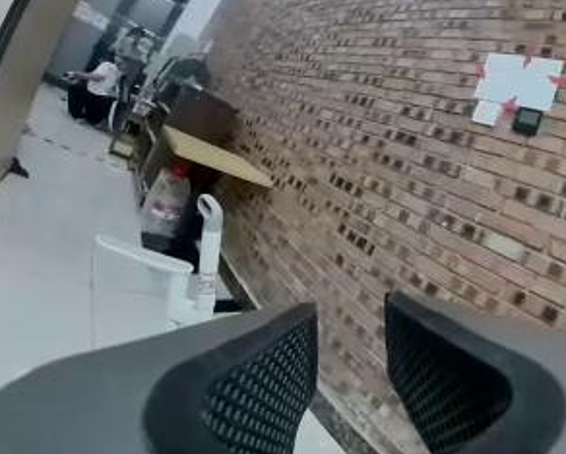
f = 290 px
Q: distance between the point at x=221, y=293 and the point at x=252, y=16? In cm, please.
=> About 302.7 centimetres.
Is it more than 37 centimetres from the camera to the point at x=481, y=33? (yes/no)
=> Yes.
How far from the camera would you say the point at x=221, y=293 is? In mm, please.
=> About 1801 millimetres.
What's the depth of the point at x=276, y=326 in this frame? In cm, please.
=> About 10.7 centimetres.
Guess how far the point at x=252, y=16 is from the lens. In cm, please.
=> About 291.6 centimetres.
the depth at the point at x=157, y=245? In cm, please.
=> About 187.3 centimetres.
